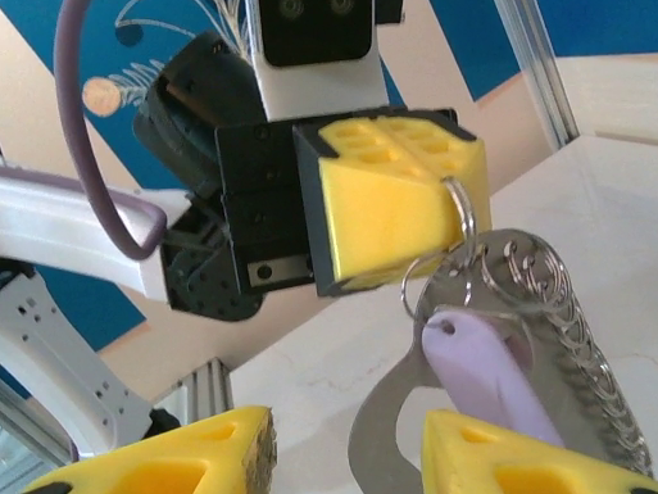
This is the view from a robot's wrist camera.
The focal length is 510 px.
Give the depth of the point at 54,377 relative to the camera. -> 43.9 centimeters
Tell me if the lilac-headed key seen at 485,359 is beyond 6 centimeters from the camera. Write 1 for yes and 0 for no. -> 1
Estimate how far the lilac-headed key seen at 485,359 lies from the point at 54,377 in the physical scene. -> 43.4 centimeters
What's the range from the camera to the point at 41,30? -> 66.4 centimeters
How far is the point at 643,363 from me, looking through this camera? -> 44.1 centimeters
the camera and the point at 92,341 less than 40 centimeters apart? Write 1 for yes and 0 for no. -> 0
